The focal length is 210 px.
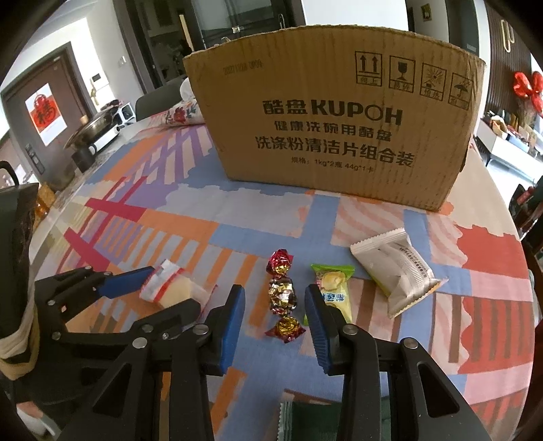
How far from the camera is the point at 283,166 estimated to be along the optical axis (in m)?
0.19

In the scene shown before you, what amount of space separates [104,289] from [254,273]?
0.12m

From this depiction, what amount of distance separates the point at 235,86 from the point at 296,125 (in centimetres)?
5.7

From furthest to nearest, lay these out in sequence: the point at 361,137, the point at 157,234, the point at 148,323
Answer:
the point at 157,234 → the point at 361,137 → the point at 148,323

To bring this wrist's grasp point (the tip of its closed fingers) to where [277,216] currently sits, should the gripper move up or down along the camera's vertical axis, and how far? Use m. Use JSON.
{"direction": "up", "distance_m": 0.052}

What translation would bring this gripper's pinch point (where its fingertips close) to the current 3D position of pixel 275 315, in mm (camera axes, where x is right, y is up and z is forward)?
(0, -19, 4)

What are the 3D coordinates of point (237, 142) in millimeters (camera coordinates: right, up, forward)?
(-34, 85, 181)

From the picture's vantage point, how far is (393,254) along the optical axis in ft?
0.40

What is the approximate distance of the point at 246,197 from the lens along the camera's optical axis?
8.33 inches

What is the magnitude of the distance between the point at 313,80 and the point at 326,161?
0.233 feet

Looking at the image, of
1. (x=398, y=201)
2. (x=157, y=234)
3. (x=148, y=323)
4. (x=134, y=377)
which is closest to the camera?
(x=134, y=377)

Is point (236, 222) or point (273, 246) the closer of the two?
point (273, 246)

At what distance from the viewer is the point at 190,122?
395 mm

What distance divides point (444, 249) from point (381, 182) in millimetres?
81

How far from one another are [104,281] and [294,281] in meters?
0.15

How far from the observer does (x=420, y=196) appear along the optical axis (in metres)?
0.15

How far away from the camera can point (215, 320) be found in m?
0.09

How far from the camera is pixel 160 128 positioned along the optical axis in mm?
484

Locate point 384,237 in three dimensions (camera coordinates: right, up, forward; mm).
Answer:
(85, -3, 147)

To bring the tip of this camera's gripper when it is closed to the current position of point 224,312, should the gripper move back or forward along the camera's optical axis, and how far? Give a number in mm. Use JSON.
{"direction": "back", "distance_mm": 37}

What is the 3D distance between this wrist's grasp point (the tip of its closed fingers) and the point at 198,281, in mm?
70

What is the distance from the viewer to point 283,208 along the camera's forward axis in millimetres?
192

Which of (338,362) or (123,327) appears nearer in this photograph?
(338,362)

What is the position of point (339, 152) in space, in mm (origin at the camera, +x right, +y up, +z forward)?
(52, 65, 152)

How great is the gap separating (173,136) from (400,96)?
45.3 cm

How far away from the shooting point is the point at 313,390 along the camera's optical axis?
98 millimetres

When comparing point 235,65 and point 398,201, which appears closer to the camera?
point 235,65
